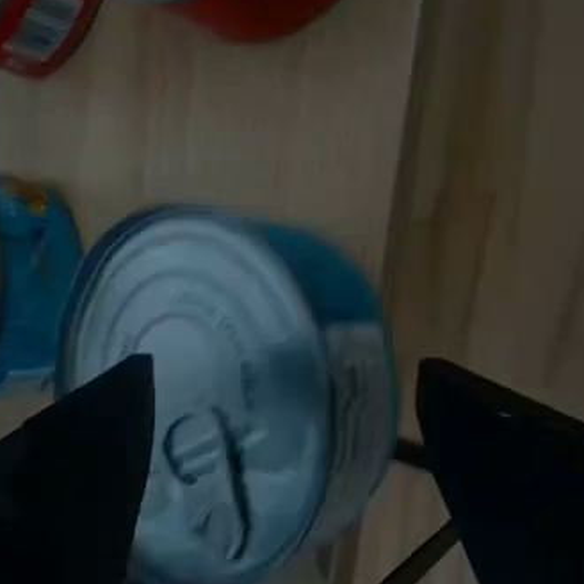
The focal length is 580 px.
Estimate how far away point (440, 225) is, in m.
0.269
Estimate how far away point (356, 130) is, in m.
0.132
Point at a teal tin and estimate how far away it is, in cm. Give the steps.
Location: (241, 371)
Edge pixels: (158, 207), (302, 550)
Size in the image = sqrt((302 - 158)**2 + (550 - 207)**2) = 372 px
Actual size ~ 8.0 cm
Distance from the camera = focal length * actual size / size in the image = 580 * 8.0 / 372 = 12.5 cm
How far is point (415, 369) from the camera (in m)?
0.282
